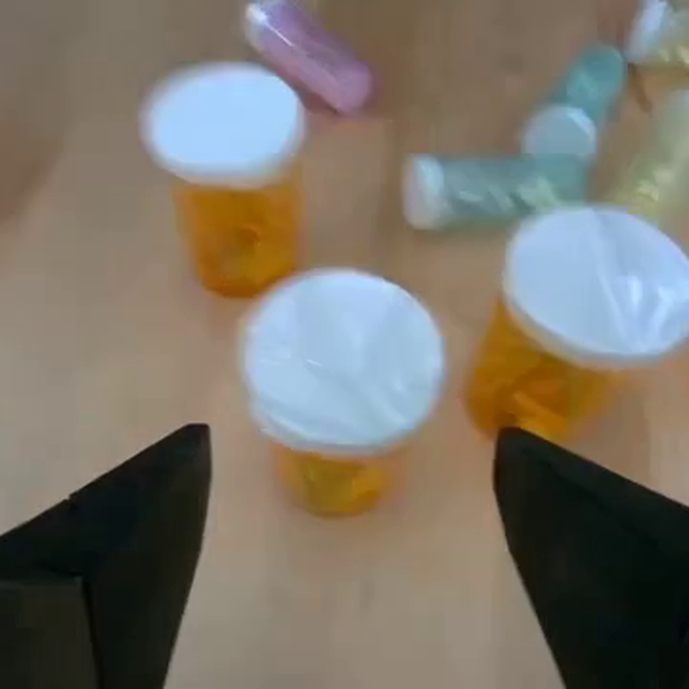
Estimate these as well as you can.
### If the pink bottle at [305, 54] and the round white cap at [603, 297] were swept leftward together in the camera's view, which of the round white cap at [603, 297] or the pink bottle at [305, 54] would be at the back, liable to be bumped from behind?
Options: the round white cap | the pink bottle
the round white cap

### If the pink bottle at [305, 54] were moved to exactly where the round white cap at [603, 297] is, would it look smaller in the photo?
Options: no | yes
no

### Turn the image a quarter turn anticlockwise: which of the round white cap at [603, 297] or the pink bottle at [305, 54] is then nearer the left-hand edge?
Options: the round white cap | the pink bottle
the pink bottle

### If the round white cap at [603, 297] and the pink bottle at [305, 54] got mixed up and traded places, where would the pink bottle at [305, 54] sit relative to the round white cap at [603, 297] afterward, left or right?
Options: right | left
right

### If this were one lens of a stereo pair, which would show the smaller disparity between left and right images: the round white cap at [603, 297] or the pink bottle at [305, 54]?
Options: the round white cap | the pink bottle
the pink bottle

